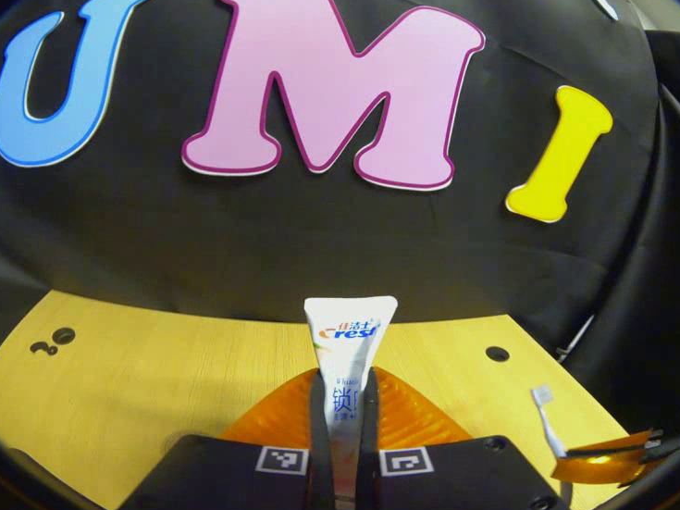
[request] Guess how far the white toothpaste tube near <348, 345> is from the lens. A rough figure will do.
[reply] 0.13 m
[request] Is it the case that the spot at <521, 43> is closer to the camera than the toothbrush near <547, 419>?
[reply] Yep
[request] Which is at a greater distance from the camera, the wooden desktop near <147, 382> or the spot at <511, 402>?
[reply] The spot at <511, 402>
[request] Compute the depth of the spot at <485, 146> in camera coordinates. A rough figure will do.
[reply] 0.38 m
